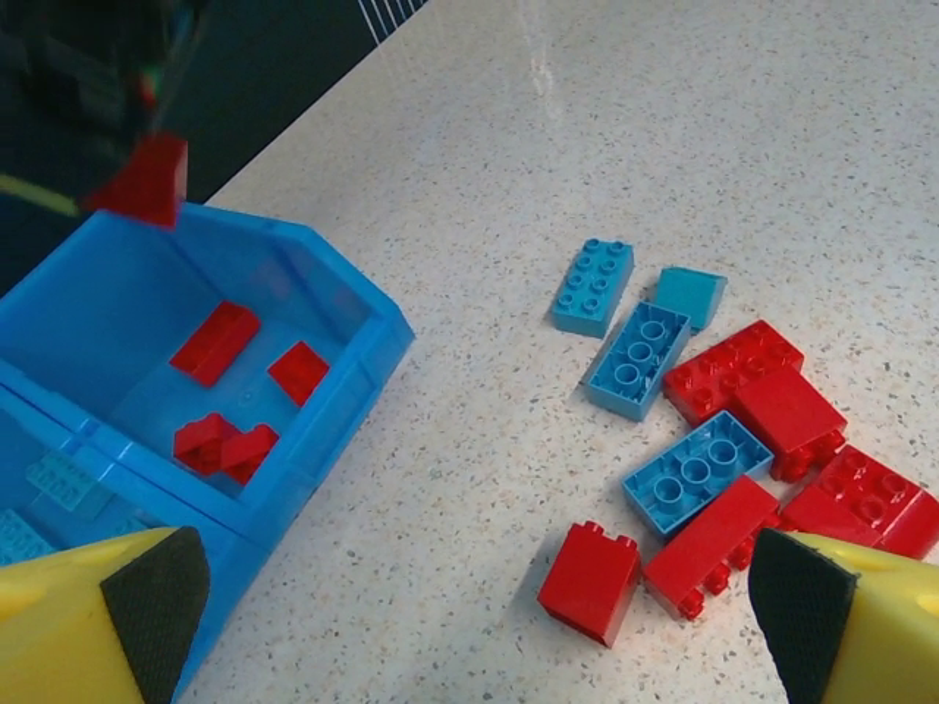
Suppose the image is mirrored across its vertical midline. Is the light blue lego located at <624, 387> then left or right of centre? Answer in JSON. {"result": "left"}
Which direction, left or right, do you sweep the light blue lego located at <624, 387> to get it closer to the gripper, as the camera sees it? Answer in JSON. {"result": "left"}
